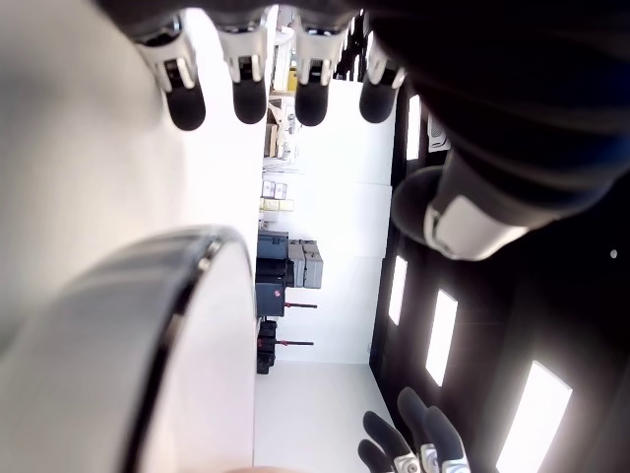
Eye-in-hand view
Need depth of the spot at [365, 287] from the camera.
It's 379.1cm away.
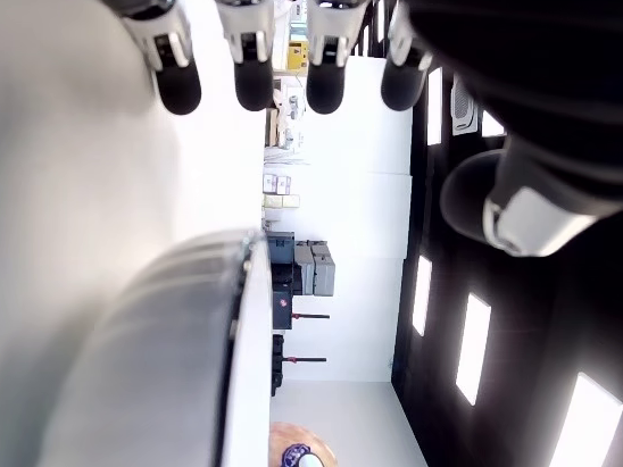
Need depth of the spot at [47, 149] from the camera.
It's 7.5cm away.
